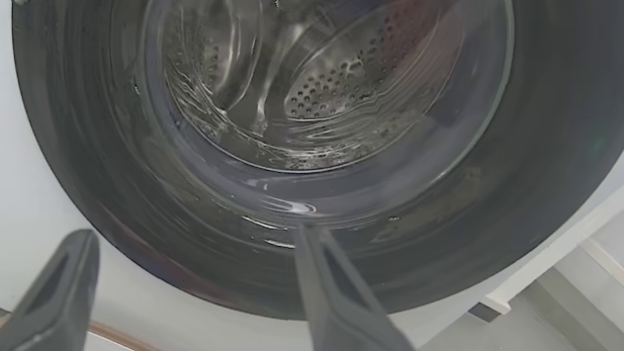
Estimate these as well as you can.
What's the camera-distance offset of the spot at 172,297 beyond the spot at 430,83 in inches? Roughly is fine.

3 inches

What's the straight distance from the spot at 340,42 over to the spot at 569,339 in inches? Roughly is fine.

63 inches

how far away is the spot at 521,194 from the spot at 430,83
Report lengths in inches. Roughly is fine.

5 inches

